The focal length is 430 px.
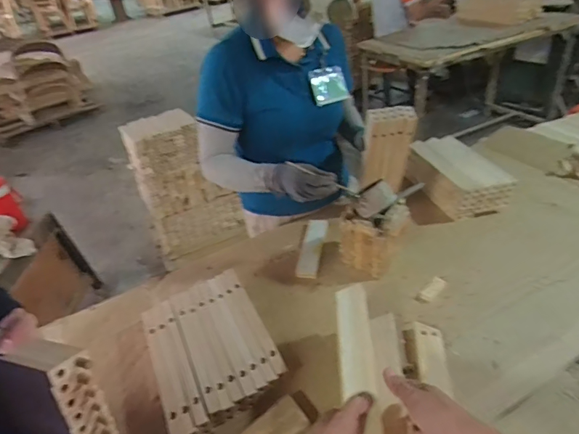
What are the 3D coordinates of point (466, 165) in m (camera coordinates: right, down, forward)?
(0.452, -0.131, 1.087)

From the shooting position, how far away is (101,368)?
0.804 metres

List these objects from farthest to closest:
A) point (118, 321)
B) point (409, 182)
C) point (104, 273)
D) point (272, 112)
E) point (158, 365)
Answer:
point (104, 273)
point (409, 182)
point (272, 112)
point (118, 321)
point (158, 365)

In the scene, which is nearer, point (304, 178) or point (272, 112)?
point (304, 178)

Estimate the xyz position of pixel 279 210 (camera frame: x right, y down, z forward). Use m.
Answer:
(-0.028, -0.017, 1.177)

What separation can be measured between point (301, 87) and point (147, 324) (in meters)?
0.609

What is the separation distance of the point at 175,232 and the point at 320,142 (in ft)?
4.000

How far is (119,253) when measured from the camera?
2217mm

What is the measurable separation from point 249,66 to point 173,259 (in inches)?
52.94

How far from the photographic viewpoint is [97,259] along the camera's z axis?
7.205 feet

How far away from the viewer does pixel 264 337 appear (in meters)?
0.766

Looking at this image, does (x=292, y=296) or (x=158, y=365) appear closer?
(x=158, y=365)

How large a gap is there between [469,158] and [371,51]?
142.4 cm

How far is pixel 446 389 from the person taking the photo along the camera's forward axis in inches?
27.50

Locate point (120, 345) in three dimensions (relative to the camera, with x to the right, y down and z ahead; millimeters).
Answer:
(-332, 252, 830)

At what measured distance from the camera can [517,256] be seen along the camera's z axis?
0.932 metres

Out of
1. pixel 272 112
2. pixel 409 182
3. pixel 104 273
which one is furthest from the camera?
pixel 104 273

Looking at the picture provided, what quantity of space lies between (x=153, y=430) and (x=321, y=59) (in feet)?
2.749

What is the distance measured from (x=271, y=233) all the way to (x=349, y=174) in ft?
1.042

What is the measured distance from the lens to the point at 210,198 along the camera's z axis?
2.040m

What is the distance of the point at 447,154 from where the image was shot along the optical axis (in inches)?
44.55

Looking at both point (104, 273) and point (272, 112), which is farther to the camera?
point (104, 273)

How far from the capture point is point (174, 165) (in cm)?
190.9
